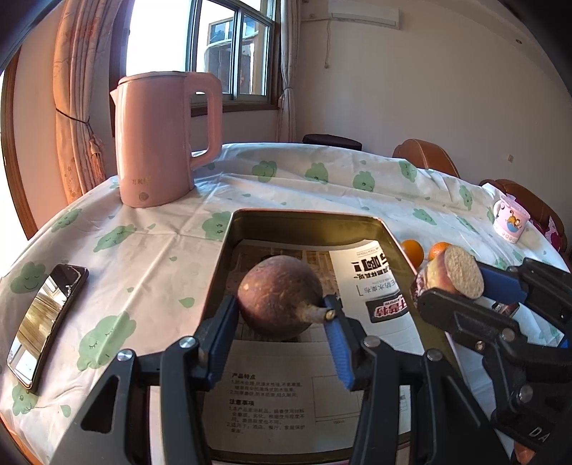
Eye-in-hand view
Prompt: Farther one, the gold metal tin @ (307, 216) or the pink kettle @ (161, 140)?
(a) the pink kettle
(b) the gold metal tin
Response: a

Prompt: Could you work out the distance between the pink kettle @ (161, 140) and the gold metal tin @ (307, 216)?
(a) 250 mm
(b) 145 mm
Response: a

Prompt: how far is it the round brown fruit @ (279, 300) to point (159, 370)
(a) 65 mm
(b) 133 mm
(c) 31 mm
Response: a

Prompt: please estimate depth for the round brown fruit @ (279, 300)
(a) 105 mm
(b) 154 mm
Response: a

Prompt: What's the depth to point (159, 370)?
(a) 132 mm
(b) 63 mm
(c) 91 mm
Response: b

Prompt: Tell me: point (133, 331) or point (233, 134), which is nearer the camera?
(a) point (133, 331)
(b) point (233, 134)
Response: a

